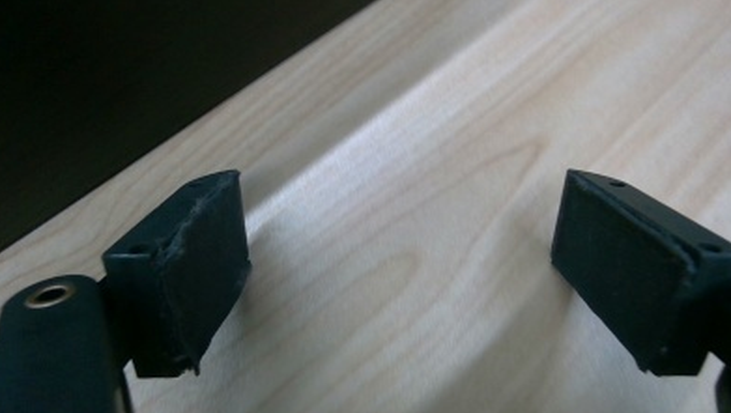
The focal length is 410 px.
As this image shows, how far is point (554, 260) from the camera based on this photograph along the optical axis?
100 millimetres

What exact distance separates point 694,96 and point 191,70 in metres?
0.145

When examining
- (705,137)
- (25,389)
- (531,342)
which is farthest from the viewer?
(705,137)

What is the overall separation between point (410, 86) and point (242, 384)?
92 mm

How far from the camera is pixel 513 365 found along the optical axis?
93 millimetres

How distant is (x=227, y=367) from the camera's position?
9.3 centimetres

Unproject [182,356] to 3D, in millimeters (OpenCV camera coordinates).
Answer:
(-29, 24, 65)

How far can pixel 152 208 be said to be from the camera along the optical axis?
0.108 meters

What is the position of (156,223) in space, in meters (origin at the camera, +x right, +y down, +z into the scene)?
(-0.034, 0.003, 0.066)

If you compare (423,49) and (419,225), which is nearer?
(419,225)

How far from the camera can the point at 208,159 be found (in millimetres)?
113

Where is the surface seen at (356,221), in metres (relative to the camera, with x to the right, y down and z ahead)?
(-0.002, 0.004, 0.106)

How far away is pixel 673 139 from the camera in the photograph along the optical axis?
115 millimetres

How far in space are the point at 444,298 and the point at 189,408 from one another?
0.206 feet

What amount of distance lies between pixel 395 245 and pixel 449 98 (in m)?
0.049

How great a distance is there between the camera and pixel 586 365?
9.2 centimetres

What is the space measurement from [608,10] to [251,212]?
133mm

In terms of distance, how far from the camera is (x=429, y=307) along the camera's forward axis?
0.098 metres

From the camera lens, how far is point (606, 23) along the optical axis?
0.132 meters

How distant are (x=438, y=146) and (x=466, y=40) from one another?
1.62 inches

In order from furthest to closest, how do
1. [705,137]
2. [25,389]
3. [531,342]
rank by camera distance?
[705,137] → [531,342] → [25,389]

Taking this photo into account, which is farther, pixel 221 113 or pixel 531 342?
pixel 221 113

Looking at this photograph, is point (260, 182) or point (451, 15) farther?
point (451, 15)
